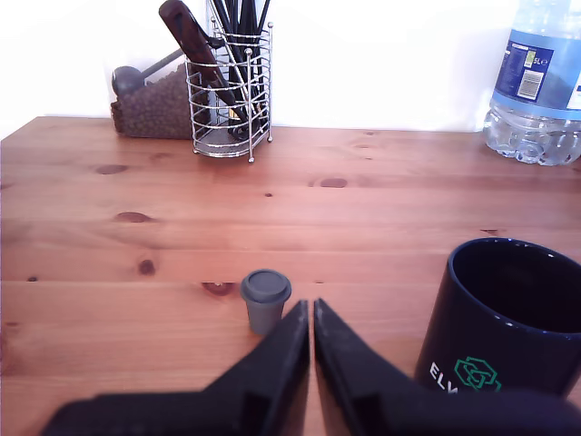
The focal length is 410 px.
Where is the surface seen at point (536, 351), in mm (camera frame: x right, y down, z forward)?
(113, 60, 190)

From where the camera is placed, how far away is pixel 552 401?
5.3cm

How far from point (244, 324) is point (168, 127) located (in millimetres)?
401

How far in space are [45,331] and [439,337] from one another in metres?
0.270

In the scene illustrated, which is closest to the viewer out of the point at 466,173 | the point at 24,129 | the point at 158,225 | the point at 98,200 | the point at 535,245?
the point at 535,245

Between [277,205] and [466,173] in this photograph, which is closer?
[277,205]

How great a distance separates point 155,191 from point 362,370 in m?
0.445

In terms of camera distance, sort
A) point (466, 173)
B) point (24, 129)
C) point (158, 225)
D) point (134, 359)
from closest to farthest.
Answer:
point (134, 359) < point (158, 225) < point (466, 173) < point (24, 129)

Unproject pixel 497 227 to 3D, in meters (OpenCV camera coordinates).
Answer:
(0.228, 0.006, 0.459)

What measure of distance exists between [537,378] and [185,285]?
0.846ft

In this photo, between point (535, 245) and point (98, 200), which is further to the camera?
point (98, 200)

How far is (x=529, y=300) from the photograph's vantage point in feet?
0.855

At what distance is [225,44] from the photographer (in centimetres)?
51.5

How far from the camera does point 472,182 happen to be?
55.9 cm

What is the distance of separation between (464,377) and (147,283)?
0.251m

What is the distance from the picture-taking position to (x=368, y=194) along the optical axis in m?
0.510

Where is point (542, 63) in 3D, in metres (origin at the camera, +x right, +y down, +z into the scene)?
(0.335, -0.214, 0.553)

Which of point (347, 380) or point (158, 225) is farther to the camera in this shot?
point (158, 225)

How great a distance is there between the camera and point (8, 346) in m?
0.285

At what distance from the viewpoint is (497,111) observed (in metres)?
0.635

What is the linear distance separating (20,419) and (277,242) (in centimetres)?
24.2

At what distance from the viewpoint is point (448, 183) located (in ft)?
1.801

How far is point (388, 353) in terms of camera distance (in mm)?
297
